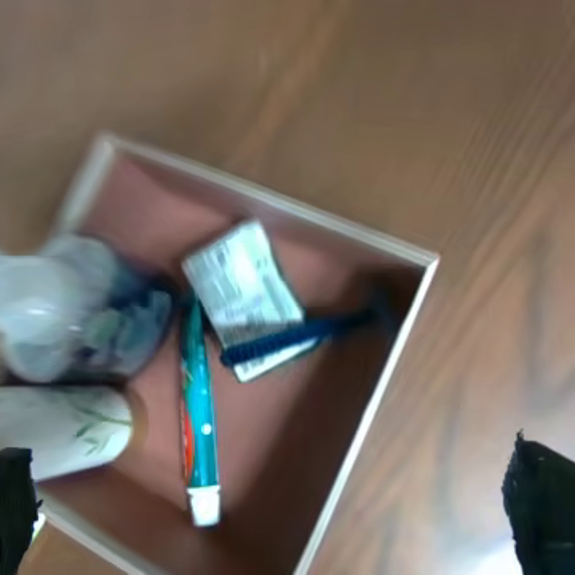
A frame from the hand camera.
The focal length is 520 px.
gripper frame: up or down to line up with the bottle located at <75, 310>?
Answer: down
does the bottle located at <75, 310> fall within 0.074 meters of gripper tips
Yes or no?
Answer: no
